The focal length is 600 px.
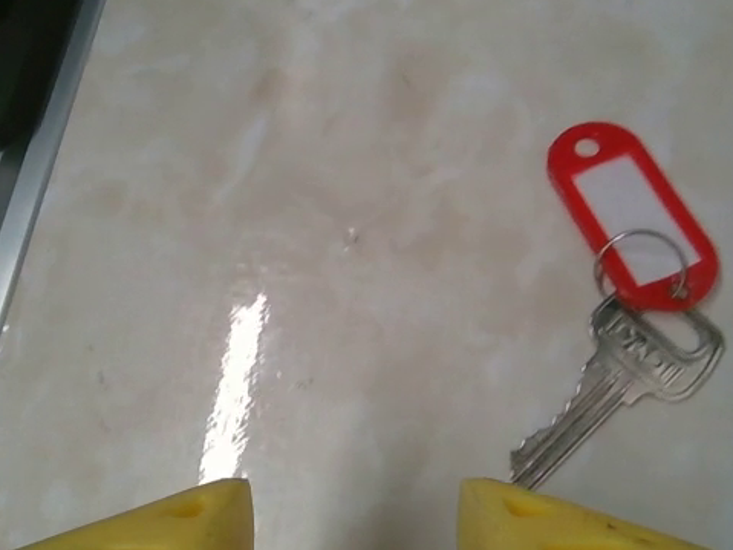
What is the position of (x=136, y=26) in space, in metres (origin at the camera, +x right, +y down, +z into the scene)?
(-0.069, -0.074, 0.178)

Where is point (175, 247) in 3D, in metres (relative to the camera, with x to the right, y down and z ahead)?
(-0.049, -0.007, 0.152)

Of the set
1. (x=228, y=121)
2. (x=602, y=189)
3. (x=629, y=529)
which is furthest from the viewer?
(x=228, y=121)

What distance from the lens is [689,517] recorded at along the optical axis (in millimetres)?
116

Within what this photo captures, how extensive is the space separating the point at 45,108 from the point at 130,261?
0.203 feet

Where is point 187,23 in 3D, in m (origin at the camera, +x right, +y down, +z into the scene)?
(-0.053, -0.074, 0.175)

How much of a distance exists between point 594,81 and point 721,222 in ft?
0.148

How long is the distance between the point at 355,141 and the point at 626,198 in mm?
66

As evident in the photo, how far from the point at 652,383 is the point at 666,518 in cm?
2.6

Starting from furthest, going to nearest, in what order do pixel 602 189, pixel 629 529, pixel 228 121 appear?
pixel 228 121 → pixel 602 189 → pixel 629 529

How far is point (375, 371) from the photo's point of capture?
0.441ft

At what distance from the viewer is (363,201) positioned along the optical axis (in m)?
0.148

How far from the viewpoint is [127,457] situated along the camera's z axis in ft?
0.447

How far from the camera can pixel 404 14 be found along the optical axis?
0.164 meters

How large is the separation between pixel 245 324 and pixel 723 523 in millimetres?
107

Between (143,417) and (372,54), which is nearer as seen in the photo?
(143,417)

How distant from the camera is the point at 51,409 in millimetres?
143

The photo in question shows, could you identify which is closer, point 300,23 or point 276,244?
point 276,244

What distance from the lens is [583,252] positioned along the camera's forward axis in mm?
136

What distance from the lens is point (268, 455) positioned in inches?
5.20

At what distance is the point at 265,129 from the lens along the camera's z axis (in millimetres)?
159

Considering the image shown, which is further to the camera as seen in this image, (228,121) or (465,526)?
(228,121)

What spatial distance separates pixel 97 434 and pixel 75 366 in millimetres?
18
